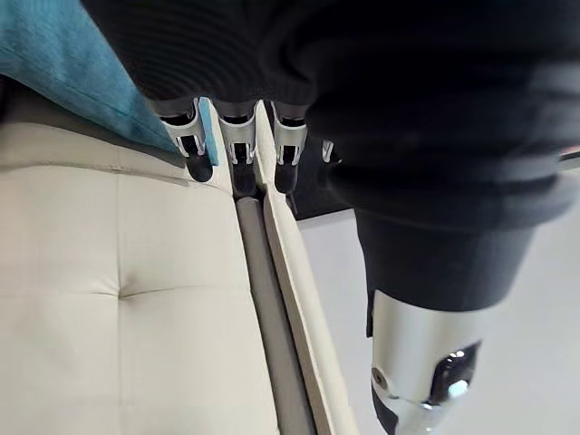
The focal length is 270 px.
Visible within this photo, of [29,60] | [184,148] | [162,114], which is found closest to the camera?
[162,114]

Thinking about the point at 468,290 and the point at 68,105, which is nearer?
the point at 468,290

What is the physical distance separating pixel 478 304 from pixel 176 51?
0.096 meters

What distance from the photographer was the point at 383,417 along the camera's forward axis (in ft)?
0.346

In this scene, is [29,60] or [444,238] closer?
[444,238]

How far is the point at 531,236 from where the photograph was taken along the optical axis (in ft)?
0.203

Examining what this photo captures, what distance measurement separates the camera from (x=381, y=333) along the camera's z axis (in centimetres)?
8.8

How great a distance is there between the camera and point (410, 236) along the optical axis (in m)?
0.066

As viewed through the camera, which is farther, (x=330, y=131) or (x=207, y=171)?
(x=207, y=171)

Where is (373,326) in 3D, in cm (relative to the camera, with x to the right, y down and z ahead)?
(2.6, 3.4, 9.3)

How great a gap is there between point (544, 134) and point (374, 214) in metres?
0.034

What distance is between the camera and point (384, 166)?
0.190 feet

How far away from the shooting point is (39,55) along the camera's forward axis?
28.0 cm

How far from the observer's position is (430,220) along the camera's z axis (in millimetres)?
60

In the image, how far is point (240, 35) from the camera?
0.058 meters

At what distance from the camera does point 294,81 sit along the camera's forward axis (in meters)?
0.066

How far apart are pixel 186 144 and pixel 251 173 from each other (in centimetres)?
4.2

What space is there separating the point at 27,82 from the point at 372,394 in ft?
1.458

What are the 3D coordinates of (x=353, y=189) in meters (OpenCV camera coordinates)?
(0.013, -0.009, 0.065)

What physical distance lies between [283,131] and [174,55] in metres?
0.074

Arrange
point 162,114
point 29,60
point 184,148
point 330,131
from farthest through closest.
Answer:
point 29,60 → point 184,148 → point 162,114 → point 330,131

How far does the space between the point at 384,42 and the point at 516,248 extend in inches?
2.08

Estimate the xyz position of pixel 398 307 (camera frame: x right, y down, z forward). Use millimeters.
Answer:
(29, 24, 79)
